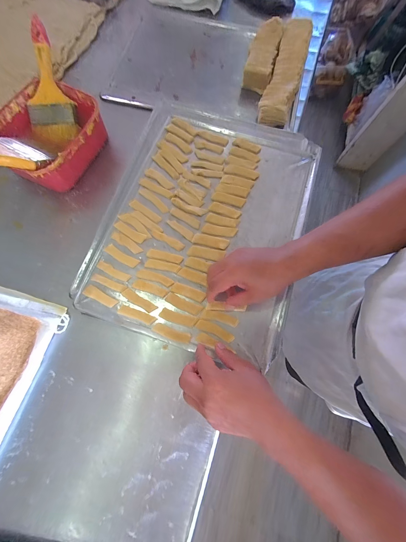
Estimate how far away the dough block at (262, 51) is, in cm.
53.2
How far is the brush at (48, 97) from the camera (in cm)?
42.7
